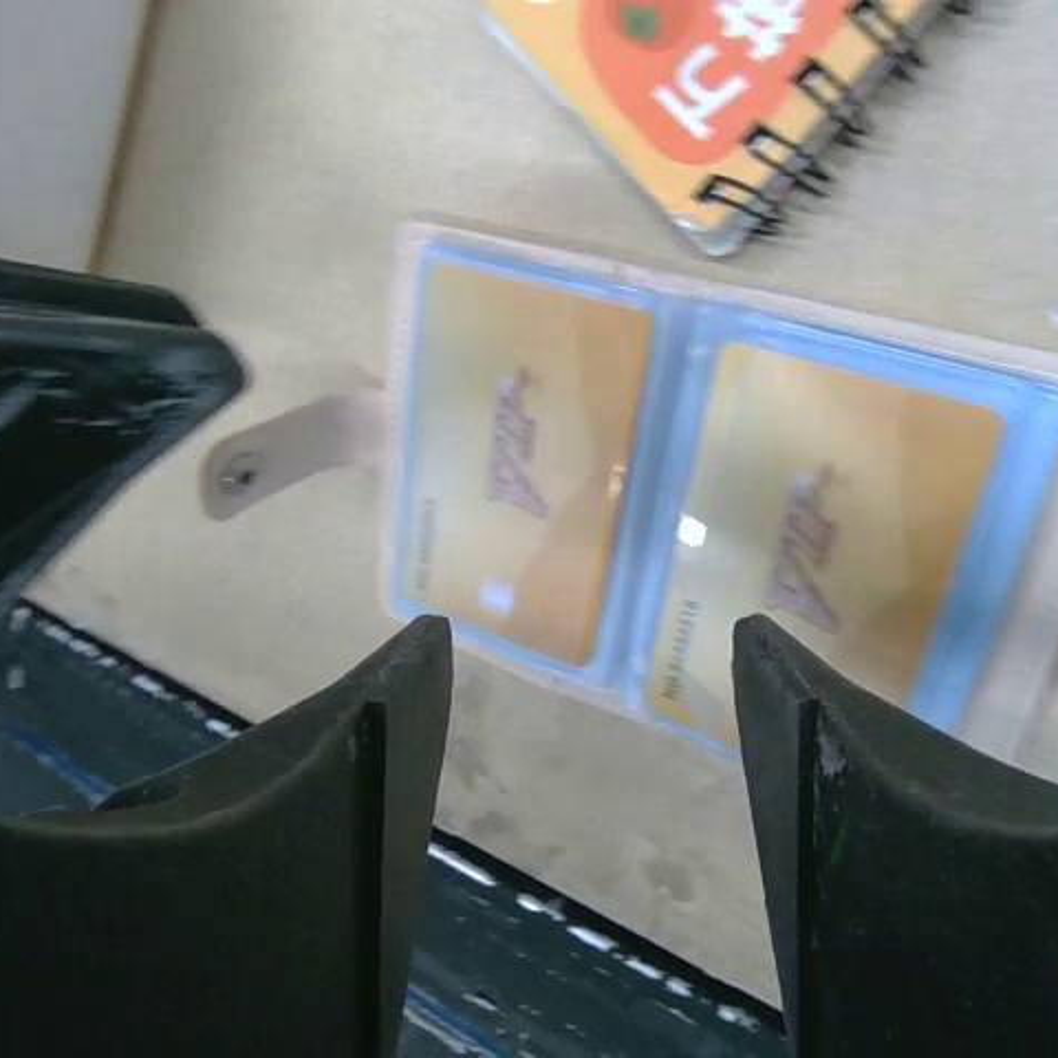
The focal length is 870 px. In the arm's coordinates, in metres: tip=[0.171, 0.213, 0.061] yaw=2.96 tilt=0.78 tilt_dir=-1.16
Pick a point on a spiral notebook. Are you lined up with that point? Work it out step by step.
Spiral notebook: pixel (719, 100)
Where the gripper would land if it went straight down: (703, 560)
Gap right in the image ≈ 0.007 m
Gap up in the image ≈ 0.090 m
Image right, in the arm's axes = (cos(yaw), sin(yaw)) = (cos(2.96), sin(2.96)) = (-0.984, 0.181)
Image up, in the arm's axes = (-sin(yaw), cos(yaw)) = (-0.181, -0.984)
Move = gap right × image right + gap up × image up = 0.007 × (-0.984, 0.181) + 0.090 × (-0.181, -0.984) = (-0.023, -0.087) m
Target = tip + move = (0.171, 0.213) + (-0.023, -0.087) = (0.148, 0.126) m
Distance to move = √((-0.023)² + (-0.087)²) = 0.090 m
Lined up (within 0.02 m)? 0.090 ≥ 0.02, so no
